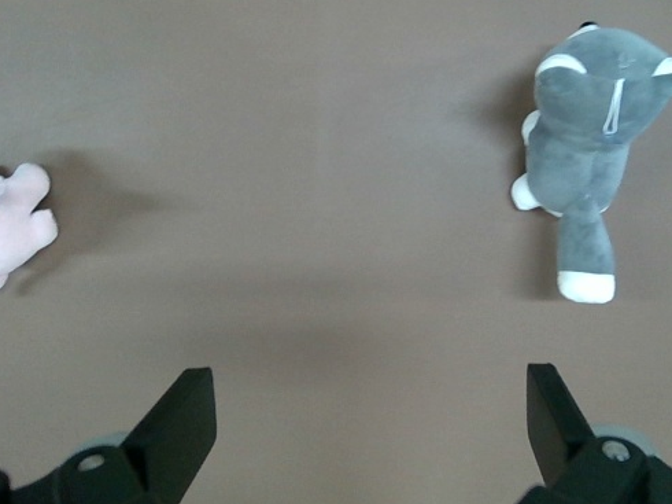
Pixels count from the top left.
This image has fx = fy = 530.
Prompt: How far does the hand need to go straight ahead to be even with the toy at (602, 85), in millimeters? A rough figure will do. Just the number.
Response: 302

Prompt: am i left of the toy at (602, 85)
Reply YES or NO.
Response: YES.

Prompt: How far should the fingers shift up or down, in the wrist frame, to be in line with the toy at (602, 85), in millimeters? A rough figure will do.
Response: up by 107

